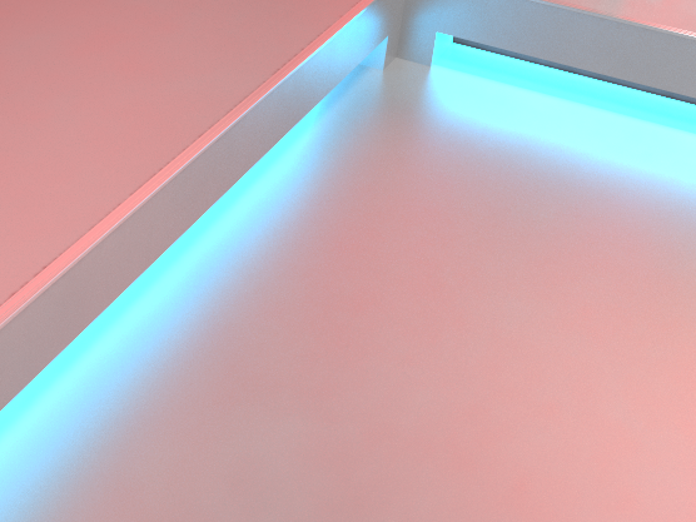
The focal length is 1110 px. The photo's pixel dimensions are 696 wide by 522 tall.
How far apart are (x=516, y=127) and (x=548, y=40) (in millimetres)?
259

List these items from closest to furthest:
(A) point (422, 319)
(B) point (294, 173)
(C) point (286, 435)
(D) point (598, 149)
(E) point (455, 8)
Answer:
(C) point (286, 435)
(A) point (422, 319)
(B) point (294, 173)
(D) point (598, 149)
(E) point (455, 8)

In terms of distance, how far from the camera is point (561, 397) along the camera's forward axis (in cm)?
192

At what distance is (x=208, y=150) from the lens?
1.99 m

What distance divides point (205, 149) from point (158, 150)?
3.4 inches

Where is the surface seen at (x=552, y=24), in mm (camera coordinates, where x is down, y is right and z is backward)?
(-593, 512, -2781)

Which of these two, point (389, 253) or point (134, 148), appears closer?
point (134, 148)

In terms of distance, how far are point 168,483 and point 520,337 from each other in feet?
2.37

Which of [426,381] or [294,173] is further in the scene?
[294,173]

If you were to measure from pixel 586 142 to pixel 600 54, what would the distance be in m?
0.24

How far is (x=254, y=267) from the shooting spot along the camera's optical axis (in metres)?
2.12

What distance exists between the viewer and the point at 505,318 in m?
2.08

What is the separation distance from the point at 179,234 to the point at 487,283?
23.8 inches

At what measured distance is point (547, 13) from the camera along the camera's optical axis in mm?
2769

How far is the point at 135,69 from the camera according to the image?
7.20 ft

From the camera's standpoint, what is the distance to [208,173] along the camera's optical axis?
202cm

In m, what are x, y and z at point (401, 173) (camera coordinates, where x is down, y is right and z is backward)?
(-0.20, 0.12, -2.48)

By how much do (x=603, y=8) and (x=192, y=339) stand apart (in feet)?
4.78

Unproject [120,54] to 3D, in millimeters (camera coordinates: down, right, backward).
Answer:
(-425, -468, -2243)

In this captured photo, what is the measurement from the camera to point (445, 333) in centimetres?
202

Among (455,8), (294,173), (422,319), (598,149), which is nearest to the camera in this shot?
(422,319)

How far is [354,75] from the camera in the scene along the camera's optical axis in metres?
2.86

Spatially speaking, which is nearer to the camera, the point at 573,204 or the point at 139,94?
the point at 139,94
